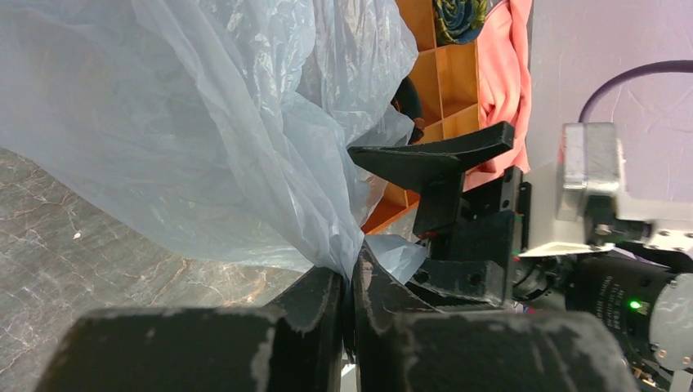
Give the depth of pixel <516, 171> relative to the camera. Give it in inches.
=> approximately 9.1 inches
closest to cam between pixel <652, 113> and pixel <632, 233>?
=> pixel <632, 233>
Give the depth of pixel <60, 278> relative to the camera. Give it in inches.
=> approximately 10.0 inches
